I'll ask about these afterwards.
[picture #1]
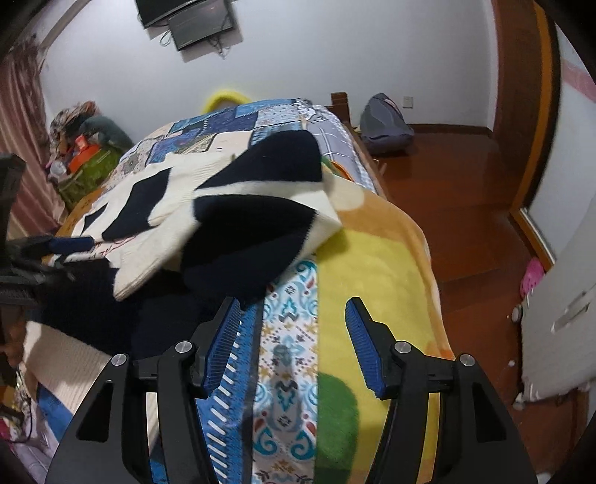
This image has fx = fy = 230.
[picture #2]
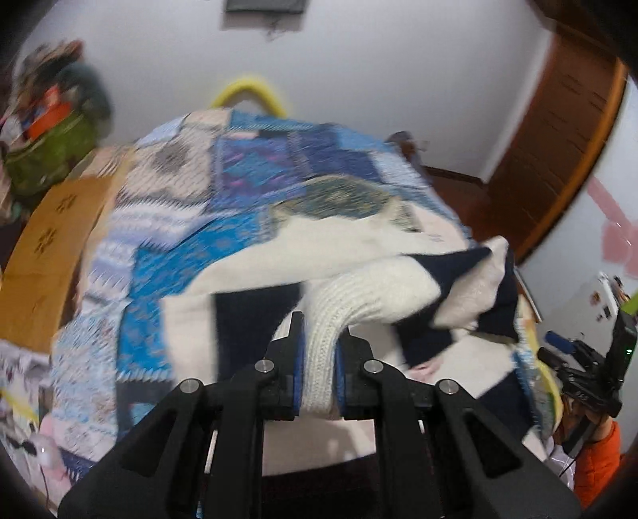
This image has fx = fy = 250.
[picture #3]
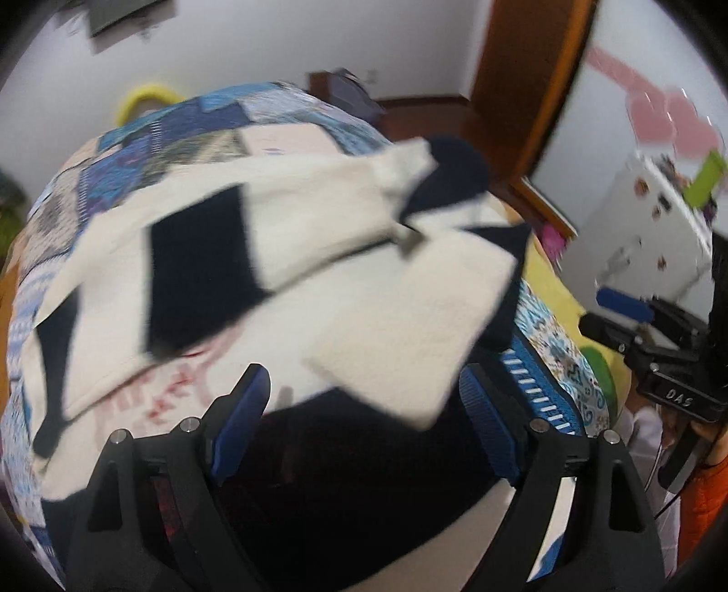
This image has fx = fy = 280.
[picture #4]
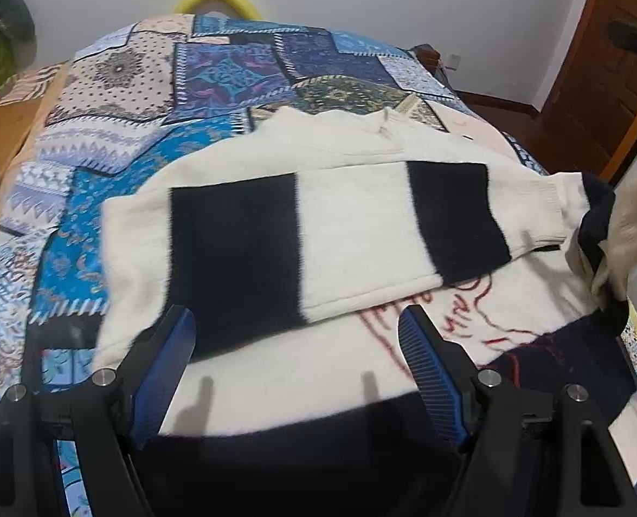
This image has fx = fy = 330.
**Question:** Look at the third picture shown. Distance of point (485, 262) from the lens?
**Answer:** about 0.152 m

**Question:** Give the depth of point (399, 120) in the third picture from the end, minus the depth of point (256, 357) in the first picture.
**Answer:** 1.257 m

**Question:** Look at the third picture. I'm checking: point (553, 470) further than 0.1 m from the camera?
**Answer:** no

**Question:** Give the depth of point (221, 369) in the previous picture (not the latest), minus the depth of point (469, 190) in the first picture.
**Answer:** -0.797 m

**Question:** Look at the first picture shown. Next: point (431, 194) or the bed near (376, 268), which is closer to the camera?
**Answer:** the bed near (376, 268)

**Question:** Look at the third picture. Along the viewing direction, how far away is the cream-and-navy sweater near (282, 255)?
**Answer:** about 0.194 m

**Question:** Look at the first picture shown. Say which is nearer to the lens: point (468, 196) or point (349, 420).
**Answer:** point (349, 420)

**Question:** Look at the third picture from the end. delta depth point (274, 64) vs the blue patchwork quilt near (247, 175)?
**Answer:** about 0.510 m

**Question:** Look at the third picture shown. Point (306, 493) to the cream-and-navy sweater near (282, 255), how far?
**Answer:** about 0.154 m

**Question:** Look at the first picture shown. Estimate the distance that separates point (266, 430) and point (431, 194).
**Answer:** about 1.206 m

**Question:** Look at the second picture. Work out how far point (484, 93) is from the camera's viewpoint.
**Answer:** about 1.233 m

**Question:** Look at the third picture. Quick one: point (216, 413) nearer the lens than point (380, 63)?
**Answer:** yes

